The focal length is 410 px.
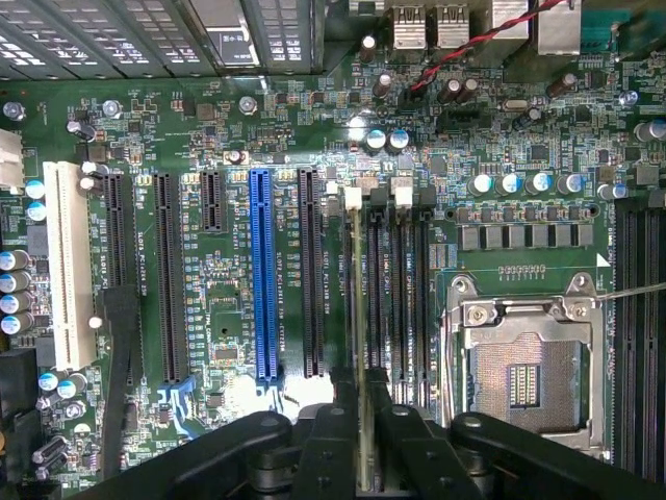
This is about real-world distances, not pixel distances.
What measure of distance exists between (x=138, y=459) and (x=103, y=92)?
0.17m

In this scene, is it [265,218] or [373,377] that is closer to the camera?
[373,377]

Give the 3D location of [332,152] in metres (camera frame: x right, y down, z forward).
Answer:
(0.000, -0.045, 0.181)

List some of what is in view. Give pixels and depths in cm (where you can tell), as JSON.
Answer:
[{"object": "square silver-framed processor socket", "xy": [526, 380], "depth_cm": 18.6}, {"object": "ram", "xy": [361, 314]}, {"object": "large green motherboard", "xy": [136, 136], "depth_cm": 17.8}, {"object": "white latch", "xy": [353, 199], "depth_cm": 16.4}]

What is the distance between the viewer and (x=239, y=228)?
181mm

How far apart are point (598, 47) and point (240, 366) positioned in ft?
0.70

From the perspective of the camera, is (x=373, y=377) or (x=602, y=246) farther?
(x=602, y=246)

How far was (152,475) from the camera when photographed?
0.08 metres

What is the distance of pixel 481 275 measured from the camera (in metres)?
0.18

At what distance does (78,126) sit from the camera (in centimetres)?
16.6

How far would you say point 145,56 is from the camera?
0.16m

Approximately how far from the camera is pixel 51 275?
0.17 m

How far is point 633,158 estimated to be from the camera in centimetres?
18.6

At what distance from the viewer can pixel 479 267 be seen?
7.29 inches

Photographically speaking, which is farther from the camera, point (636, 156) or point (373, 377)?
point (636, 156)

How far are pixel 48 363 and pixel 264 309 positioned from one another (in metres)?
0.10

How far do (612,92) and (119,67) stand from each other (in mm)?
216

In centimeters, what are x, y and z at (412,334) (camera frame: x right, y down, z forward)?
(3.6, 3.6, 18.4)
